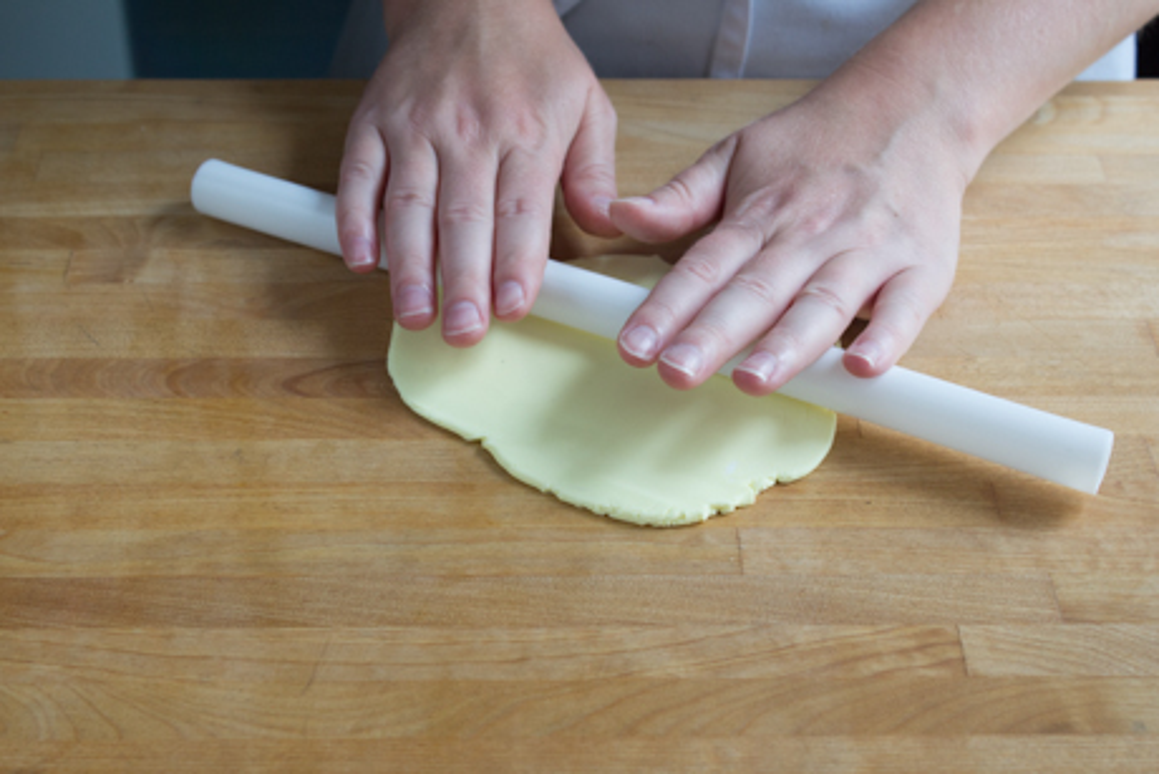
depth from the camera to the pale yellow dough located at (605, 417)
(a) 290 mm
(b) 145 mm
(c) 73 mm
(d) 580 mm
(d) 580 mm

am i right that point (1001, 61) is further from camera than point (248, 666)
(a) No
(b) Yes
(b) Yes

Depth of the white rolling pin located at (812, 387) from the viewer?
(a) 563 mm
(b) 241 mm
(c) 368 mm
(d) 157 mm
(a) 563 mm

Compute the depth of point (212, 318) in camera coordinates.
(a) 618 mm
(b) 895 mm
(a) 618 mm

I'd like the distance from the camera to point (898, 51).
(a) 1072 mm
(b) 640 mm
(b) 640 mm

